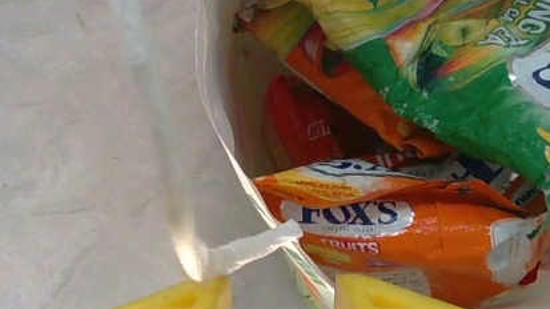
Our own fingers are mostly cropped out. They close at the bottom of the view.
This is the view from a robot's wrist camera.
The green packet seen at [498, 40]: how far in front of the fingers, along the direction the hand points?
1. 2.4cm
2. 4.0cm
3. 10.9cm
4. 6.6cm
3. 10.9cm
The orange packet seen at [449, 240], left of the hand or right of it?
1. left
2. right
2. right
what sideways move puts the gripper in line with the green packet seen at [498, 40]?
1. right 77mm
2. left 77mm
1. right 77mm
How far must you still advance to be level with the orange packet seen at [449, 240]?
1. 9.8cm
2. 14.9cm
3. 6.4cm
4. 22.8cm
3. 6.4cm
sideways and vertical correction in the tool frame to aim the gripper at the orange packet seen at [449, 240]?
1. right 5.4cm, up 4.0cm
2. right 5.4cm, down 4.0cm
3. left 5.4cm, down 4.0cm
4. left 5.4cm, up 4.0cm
2. right 5.4cm, down 4.0cm
